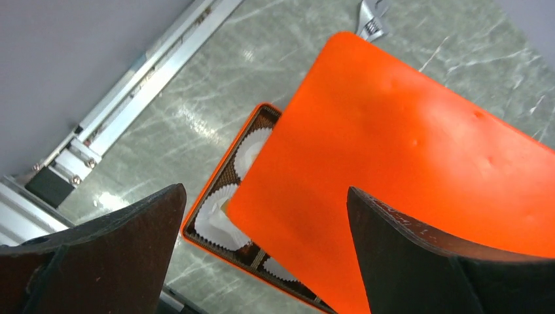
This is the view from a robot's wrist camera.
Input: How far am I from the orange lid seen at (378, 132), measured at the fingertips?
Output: I'd put it at 0.114 m.
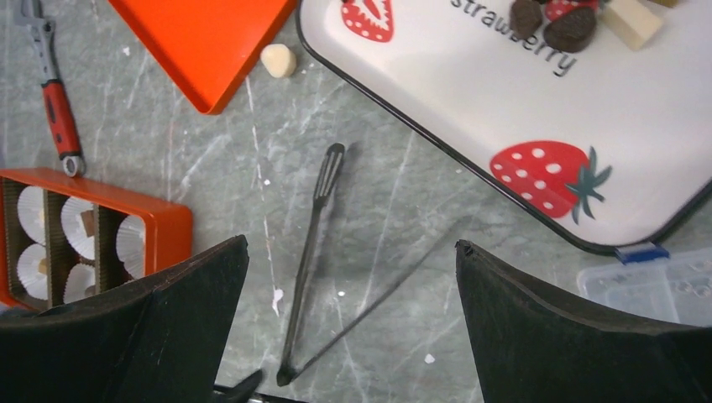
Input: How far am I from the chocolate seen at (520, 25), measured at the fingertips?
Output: I'd put it at 0.233 m.
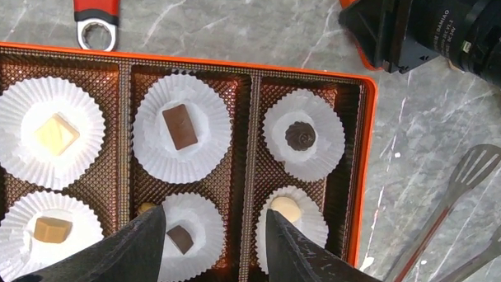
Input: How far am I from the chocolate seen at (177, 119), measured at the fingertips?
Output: I'd put it at 0.175 m.
